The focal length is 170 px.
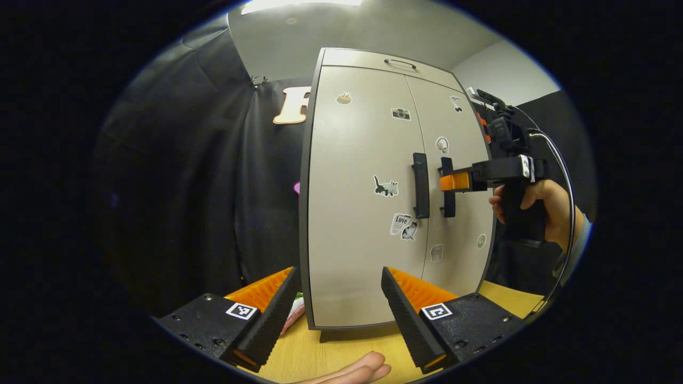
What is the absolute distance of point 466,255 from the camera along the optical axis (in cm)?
32.1

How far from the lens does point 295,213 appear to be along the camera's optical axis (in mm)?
747

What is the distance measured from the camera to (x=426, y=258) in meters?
0.316

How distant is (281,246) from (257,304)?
0.716 m

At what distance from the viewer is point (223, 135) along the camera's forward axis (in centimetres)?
56.4

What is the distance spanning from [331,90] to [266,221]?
2.143 ft

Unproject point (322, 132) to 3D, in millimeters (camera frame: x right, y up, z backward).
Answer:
(-39, 144, -322)

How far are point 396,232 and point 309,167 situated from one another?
0.726 ft

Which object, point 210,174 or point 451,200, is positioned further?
point 210,174

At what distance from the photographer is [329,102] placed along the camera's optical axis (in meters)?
0.333

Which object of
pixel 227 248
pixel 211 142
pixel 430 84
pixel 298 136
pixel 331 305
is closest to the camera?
pixel 331 305

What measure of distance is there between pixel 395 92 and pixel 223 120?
67.4 cm

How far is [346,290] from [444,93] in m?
0.671

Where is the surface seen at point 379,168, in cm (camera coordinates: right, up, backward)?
(7.5, 5.8, -32.6)

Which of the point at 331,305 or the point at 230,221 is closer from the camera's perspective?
the point at 331,305

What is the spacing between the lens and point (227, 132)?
1.942 feet

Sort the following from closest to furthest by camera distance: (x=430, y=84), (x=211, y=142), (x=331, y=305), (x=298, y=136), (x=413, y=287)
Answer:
(x=413, y=287) → (x=331, y=305) → (x=430, y=84) → (x=211, y=142) → (x=298, y=136)

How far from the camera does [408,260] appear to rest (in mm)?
315

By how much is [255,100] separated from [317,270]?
1.034 meters

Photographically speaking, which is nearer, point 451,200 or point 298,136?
point 451,200

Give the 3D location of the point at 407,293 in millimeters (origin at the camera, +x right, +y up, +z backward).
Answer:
(46, -77, -93)

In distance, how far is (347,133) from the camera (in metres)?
0.328

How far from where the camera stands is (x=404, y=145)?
1.103 ft
